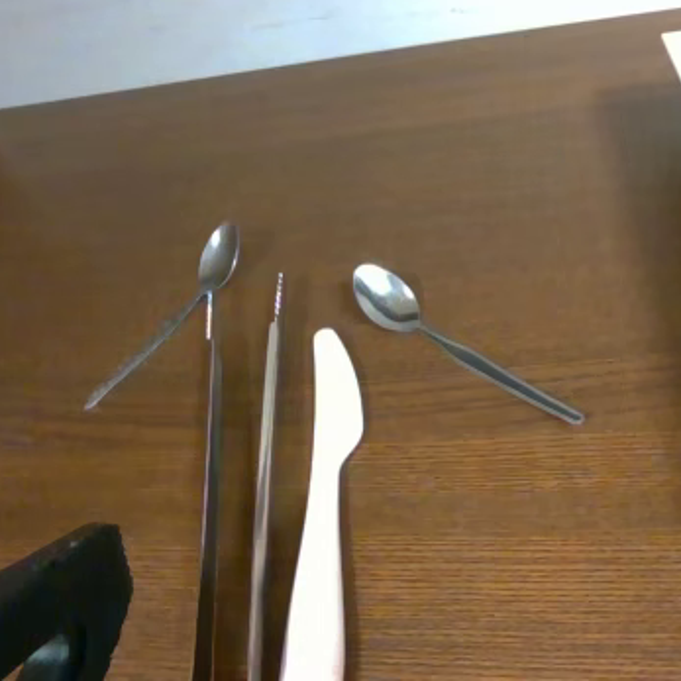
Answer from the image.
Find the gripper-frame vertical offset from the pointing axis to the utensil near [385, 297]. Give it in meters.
0.056 m down
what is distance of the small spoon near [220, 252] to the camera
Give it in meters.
0.377 m
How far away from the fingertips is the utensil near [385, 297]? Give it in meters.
0.238 m
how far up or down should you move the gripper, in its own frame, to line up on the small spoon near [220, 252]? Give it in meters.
0.052 m down
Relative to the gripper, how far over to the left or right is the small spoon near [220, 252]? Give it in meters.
0.127 m left
